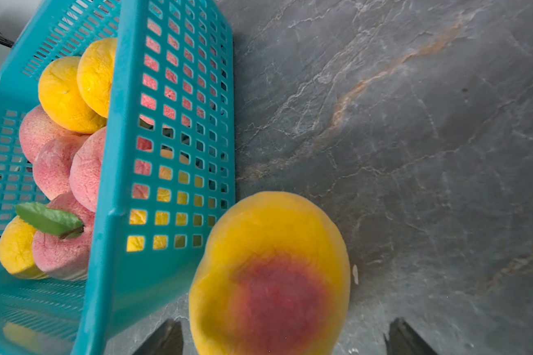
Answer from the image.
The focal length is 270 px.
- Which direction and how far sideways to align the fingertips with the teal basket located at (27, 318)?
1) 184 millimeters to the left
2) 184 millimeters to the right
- 1)
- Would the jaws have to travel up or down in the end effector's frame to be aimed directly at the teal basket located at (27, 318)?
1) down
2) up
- 1)
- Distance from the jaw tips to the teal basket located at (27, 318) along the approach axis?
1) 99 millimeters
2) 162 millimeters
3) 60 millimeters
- 3)
